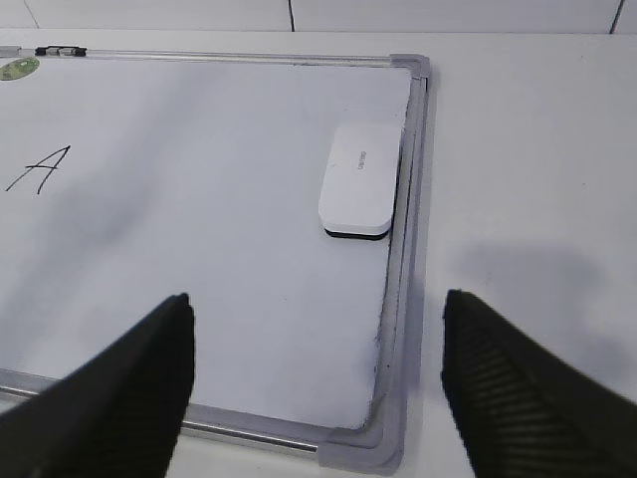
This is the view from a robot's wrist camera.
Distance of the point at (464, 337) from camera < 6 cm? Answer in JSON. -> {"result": false}
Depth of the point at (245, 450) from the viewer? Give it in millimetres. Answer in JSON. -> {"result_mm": 314}
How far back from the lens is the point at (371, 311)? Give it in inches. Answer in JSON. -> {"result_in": 14.2}
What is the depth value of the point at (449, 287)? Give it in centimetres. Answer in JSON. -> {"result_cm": 38.4}
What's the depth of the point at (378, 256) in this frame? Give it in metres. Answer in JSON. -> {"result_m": 0.395}
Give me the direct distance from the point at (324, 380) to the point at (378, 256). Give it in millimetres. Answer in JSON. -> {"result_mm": 112}
